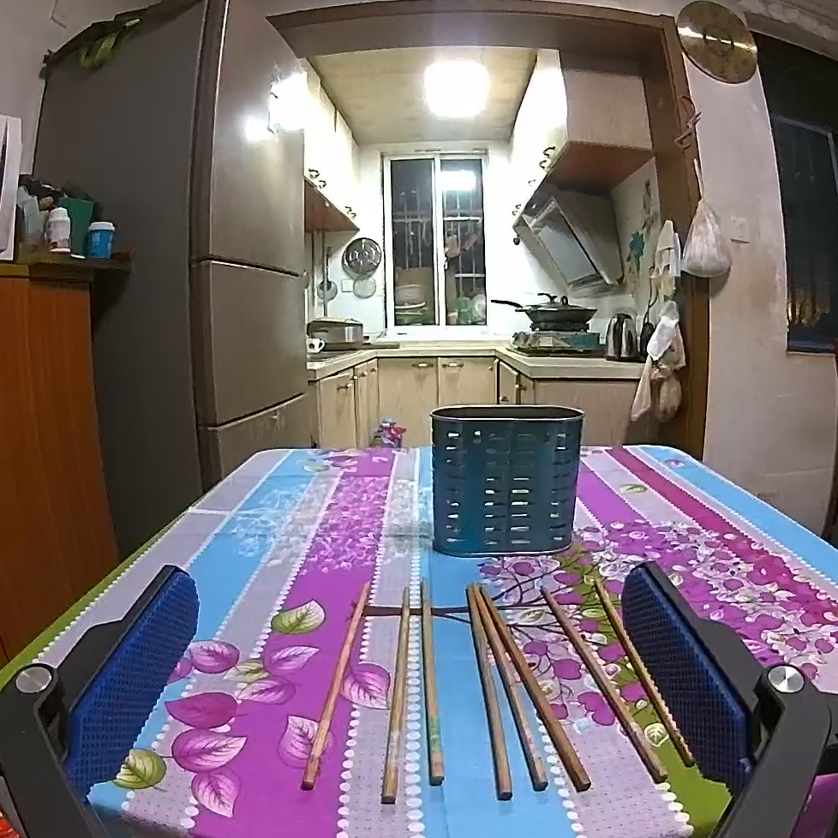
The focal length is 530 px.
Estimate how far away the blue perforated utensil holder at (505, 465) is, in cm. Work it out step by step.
Physical size ≈ 14.2 cm
Edges: (433, 480), (576, 480)
Apparent size = 576 − 433 = 143 px
Depth = focal length × physical size / apparent size = 530 × 14.2 / 143 = 52.6 cm
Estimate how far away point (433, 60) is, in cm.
227.0
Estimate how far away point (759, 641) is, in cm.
31.3
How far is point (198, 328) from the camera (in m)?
1.016
